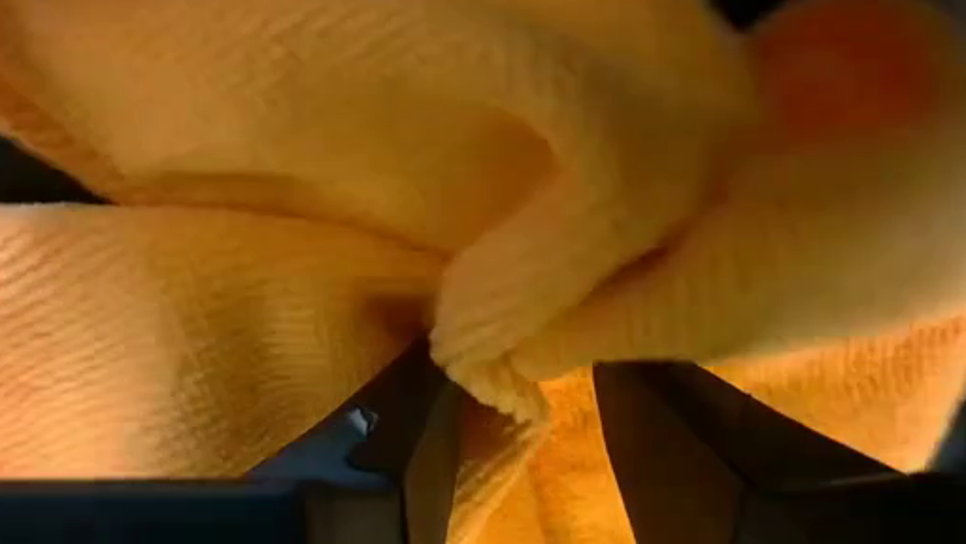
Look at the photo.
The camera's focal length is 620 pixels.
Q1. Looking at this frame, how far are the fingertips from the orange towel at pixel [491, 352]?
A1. approx. 27 millimeters

